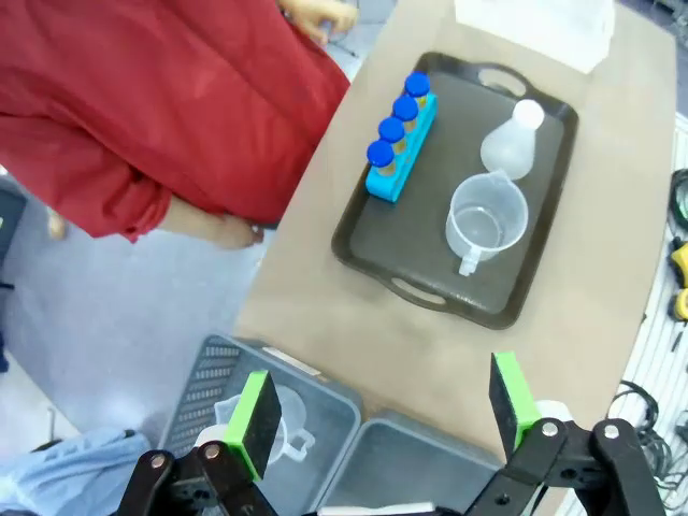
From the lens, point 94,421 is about 1598 mm away.
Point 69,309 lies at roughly 1726 mm from the camera.
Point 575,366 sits 505 mm from the camera.
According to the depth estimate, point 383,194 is 550 mm from the camera.
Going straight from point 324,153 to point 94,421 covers 1886 mm.
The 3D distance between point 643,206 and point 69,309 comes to 2359 mm.
